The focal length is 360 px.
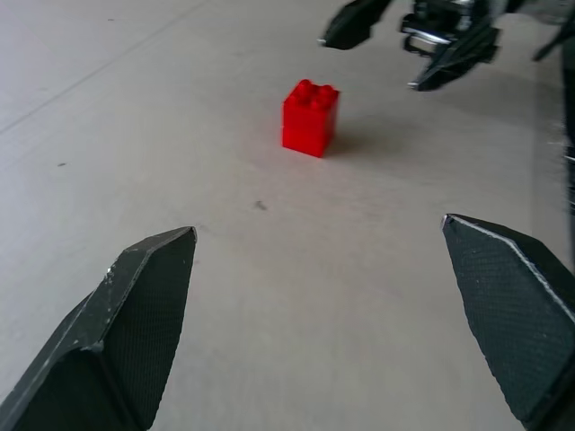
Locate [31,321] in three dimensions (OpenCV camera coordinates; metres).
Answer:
(-0.124, 0.051, 0.170)

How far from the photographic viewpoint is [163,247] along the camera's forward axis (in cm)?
8.1

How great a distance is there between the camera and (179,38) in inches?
14.49

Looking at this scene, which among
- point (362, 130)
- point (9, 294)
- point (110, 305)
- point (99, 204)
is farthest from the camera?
point (362, 130)

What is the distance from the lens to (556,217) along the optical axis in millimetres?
219

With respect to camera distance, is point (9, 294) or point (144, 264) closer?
point (144, 264)

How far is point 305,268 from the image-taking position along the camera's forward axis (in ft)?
0.632

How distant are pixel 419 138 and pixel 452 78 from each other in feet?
0.159

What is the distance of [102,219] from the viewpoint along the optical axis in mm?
211

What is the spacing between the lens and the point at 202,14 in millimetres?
407

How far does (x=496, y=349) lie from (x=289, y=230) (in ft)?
0.468

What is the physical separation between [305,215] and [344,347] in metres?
0.081

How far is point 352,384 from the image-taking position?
156 mm

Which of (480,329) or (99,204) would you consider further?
(99,204)

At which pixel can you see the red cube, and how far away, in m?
(310, 118), 0.234 m

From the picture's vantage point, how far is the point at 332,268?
19.3cm

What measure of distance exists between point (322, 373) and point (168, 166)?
166 mm

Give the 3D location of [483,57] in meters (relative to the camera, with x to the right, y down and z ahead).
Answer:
(0.143, -0.117, 0.256)
